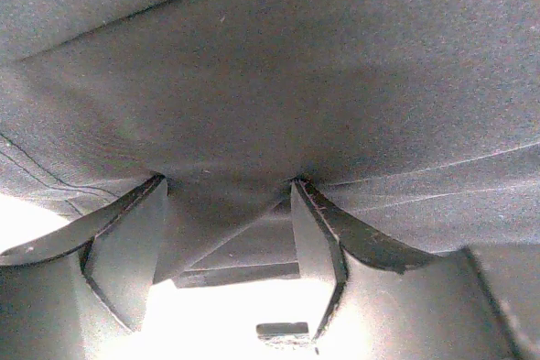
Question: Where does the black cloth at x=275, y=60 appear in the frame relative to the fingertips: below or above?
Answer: above

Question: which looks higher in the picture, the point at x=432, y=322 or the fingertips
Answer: the fingertips

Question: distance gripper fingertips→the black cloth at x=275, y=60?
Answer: 6.7 centimetres

